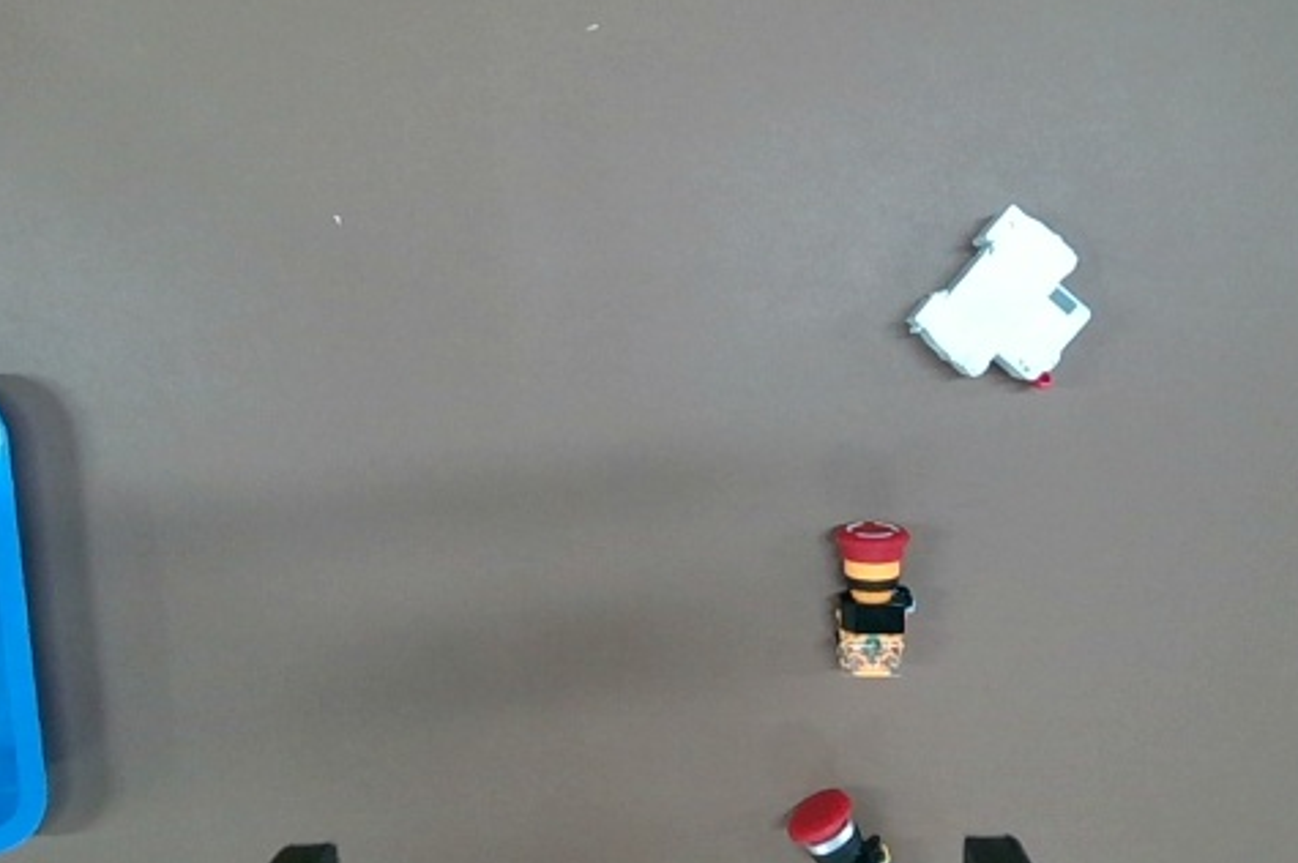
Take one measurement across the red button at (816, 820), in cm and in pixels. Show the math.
True span ~ 3.7 cm
Endpoints: (795, 841), (844, 793)
Apparent span = sqrt((844 - 795)**2 + (841 - 793)**2) = 69 px
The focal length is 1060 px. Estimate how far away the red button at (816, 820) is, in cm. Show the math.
Depth = focal length * true span / apparent span = 1060 * 3.7 / 69 = 56.8 cm
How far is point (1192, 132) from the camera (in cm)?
53.7
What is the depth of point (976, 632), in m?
0.574
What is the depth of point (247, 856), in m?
0.606
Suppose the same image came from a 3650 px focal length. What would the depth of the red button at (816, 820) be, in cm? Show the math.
Depth = focal length * true span / apparent span = 3650 * 3.7 / 69 = 195.7 cm
